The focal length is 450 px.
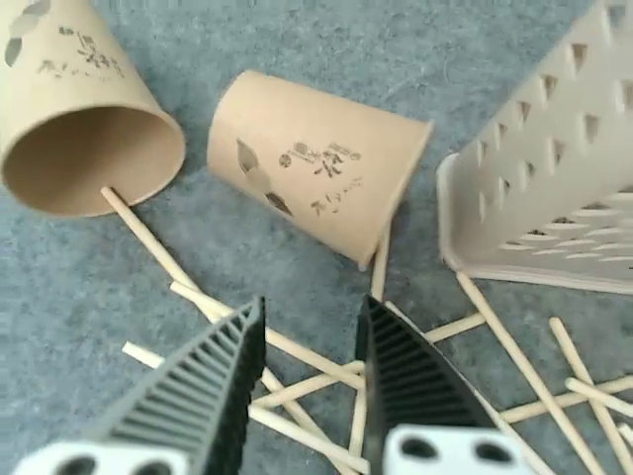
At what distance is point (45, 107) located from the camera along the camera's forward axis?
159 mm

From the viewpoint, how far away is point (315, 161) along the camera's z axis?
17.7 centimetres

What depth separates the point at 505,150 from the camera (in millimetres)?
182

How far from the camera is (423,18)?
10.94 inches

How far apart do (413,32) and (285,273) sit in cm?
17.0

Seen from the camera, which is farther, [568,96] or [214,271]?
[214,271]

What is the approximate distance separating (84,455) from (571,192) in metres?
0.149

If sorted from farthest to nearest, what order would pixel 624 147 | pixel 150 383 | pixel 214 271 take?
pixel 214 271 > pixel 624 147 > pixel 150 383

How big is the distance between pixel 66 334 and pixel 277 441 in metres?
0.106

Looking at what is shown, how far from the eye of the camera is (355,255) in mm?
188

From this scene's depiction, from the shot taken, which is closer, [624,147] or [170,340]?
[624,147]

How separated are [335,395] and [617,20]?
0.174 metres

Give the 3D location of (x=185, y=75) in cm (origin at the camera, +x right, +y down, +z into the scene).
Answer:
(-7.2, -9.1, 24.8)

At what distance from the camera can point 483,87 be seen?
10.53 inches

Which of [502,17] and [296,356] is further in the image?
[502,17]

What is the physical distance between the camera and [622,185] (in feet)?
0.424

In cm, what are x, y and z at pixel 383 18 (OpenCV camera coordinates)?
(4.1, -13.5, 27.5)

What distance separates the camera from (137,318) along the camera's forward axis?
0.208 meters

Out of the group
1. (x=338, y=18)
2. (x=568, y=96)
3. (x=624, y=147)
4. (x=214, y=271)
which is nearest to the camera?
(x=624, y=147)

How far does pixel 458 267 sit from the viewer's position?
0.226 meters

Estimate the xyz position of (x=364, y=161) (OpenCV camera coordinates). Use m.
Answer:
(0.019, -0.030, 0.172)

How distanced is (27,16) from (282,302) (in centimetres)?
16.4

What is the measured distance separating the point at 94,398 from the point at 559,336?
220 mm
